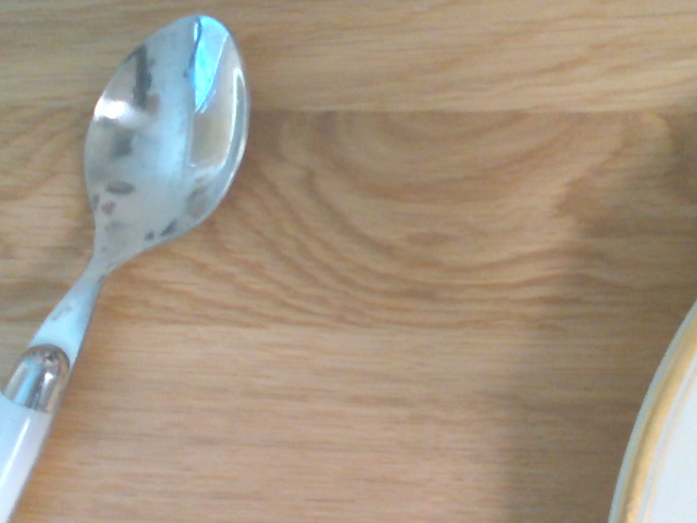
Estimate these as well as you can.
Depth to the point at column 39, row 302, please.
201 millimeters

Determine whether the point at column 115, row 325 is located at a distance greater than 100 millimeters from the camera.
Yes

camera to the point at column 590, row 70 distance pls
204 millimeters

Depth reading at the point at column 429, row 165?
203 millimeters

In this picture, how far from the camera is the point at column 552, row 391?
201 millimeters

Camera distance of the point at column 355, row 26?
204 millimeters

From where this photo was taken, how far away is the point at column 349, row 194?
203 millimeters

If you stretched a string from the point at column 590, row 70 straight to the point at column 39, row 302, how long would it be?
137 millimeters

